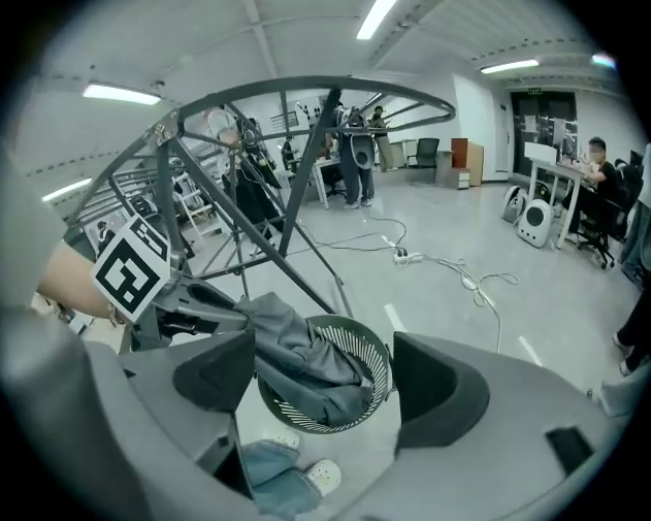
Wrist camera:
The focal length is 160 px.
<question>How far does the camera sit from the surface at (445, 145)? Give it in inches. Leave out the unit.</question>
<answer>95.7</answer>
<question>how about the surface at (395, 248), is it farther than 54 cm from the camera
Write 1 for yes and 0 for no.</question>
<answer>1</answer>
